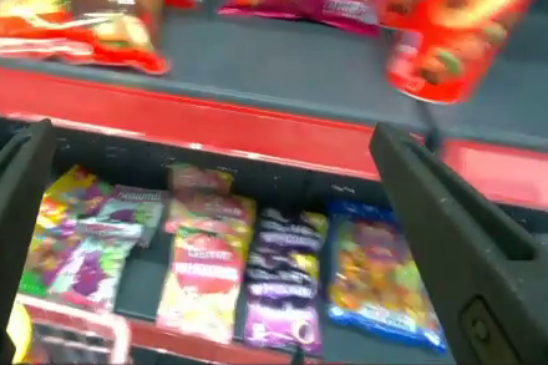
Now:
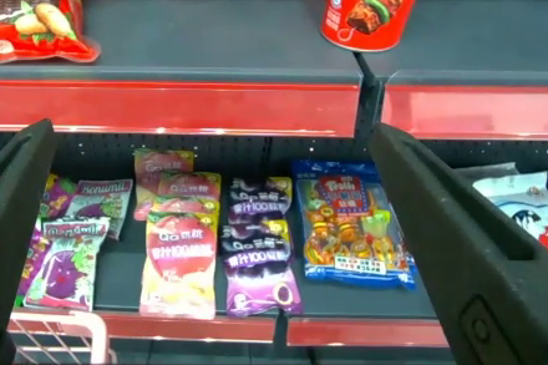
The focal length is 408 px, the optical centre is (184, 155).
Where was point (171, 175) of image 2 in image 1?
[206, 193]
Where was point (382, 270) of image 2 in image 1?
[412, 328]
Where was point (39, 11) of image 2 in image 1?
[121, 21]
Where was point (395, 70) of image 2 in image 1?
[456, 124]
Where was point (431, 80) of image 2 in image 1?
[497, 141]
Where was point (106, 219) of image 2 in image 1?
[138, 226]
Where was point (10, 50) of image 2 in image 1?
[87, 53]
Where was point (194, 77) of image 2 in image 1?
[258, 103]
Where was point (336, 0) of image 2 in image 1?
[407, 48]
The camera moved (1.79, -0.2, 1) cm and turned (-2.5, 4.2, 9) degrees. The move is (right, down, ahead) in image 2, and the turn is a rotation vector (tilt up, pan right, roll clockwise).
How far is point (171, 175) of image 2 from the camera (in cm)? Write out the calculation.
Match in image 1: (206, 193)
Lens distortion: small
With the camera's turn undone = (206, 193) rotated by (2.5, -4.2, -9) degrees = (180, 174)
Parallax in x = 180 - 171 = 9 px, too small to triangulate
Depth by eye ~ 76.6 cm
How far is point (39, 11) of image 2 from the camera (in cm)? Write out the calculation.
Match in image 1: (121, 21)
Lens distortion: small
With the camera's turn undone = (121, 21) rotated by (2.5, -4.2, -9) degrees = (66, 13)
Parallax in x = 66 - 39 = 27 px
Pixels from centre = 66 - 184 = -118 px
Depth = (focal length * move right - pixels from centre * move ahead) / parallax = (408 * 1.79 - (-118) * 1) / 27 = (730.32 - (-118)) / 27 = 848.32 / 27 = 31.4 cm
